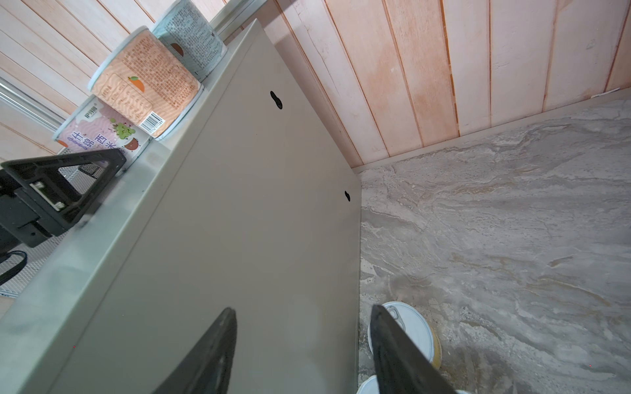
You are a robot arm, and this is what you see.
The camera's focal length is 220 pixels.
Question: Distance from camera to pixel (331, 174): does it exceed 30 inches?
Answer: no

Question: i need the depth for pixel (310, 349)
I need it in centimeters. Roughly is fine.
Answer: 24 centimeters

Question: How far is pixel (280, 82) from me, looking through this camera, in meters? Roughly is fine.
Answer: 0.30 meters

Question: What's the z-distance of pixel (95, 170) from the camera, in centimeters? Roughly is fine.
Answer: 24 centimeters

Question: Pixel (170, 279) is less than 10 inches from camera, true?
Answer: yes

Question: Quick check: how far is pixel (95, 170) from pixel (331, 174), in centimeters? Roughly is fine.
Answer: 31 centimeters

